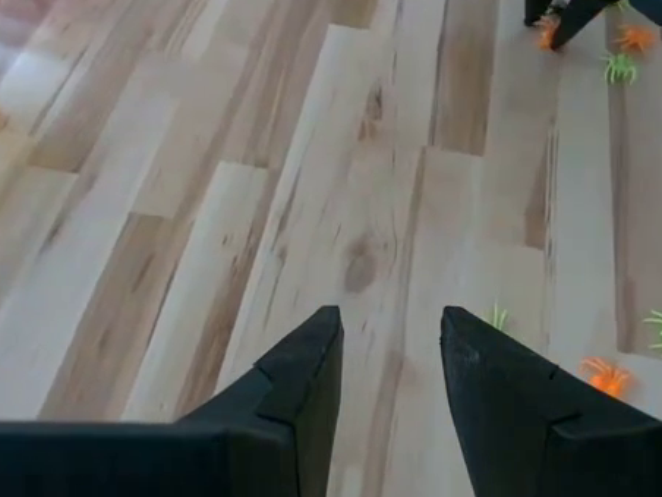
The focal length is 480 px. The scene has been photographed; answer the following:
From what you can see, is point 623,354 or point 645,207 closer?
point 623,354

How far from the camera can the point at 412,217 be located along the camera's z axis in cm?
30.4

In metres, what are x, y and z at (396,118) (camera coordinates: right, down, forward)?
(0.047, -0.093, 0.338)

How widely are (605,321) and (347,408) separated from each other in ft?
0.53

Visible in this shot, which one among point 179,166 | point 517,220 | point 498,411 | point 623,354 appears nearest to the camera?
point 498,411

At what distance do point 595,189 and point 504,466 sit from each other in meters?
0.29

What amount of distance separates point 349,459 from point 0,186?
0.28 metres

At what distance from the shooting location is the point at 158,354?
10.67 inches

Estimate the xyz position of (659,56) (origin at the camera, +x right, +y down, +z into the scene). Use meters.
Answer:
(0.260, -0.152, 0.360)

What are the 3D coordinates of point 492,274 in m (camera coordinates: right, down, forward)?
(0.100, 0.016, 0.287)

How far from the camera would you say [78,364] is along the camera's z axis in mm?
270

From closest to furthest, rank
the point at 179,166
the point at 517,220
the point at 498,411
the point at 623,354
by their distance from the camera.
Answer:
the point at 498,411
the point at 623,354
the point at 517,220
the point at 179,166

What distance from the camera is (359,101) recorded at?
0.34 m

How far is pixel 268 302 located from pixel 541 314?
0.16m

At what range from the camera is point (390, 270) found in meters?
0.29

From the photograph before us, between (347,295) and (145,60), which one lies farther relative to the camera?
(145,60)

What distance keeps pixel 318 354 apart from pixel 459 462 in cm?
20.2

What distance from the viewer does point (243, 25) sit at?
1.243 feet

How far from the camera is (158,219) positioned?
1.008ft

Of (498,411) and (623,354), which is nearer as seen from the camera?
(498,411)

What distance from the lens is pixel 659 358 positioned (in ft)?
0.86

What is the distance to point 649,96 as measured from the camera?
1.127ft

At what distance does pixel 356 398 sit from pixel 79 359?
0.16 metres
